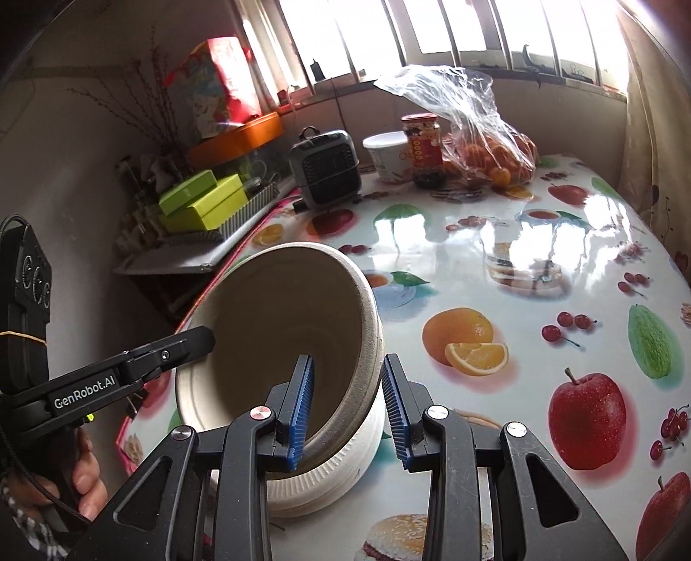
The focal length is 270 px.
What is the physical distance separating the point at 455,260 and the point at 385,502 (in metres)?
0.254

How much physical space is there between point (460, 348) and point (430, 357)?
0.092 ft

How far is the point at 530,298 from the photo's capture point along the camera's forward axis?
0.218m

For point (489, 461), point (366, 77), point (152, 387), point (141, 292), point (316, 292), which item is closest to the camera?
point (489, 461)

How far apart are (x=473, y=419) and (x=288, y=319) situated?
152 millimetres

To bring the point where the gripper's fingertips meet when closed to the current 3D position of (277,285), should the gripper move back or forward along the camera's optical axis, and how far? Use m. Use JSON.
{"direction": "forward", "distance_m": 0.042}

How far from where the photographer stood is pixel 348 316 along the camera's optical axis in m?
0.141

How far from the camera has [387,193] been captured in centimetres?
46.6

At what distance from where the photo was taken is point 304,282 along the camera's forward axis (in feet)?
0.535

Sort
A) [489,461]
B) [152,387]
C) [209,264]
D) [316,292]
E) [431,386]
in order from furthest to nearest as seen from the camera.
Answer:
[209,264]
[152,387]
[431,386]
[316,292]
[489,461]

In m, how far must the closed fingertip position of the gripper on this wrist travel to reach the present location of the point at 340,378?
0.020

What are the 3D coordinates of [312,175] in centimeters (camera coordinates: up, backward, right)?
(20.2, -42.4, -5.5)

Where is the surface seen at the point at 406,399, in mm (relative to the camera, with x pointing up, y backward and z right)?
(-37, -86, 21)

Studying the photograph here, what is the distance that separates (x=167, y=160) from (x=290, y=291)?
38.15 inches

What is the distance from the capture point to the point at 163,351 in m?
0.119

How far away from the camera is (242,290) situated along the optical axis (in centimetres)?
17.2

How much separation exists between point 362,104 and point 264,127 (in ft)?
0.919

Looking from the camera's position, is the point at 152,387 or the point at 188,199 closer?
the point at 152,387

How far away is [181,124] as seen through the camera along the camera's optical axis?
670 millimetres

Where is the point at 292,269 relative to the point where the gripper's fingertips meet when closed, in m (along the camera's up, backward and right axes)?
(0.052, -0.035, -0.034)

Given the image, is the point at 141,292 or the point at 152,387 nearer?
the point at 152,387

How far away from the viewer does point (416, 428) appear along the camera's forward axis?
7.3 cm

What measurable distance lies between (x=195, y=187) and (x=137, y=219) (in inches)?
18.59

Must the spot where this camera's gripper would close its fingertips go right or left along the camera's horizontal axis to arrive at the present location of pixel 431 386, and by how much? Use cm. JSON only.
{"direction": "right", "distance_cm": 6.7}

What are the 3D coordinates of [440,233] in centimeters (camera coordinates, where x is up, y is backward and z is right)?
(8.0, -33.2, 12.7)

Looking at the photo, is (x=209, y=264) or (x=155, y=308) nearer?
(x=209, y=264)

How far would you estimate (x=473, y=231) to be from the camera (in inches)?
12.51
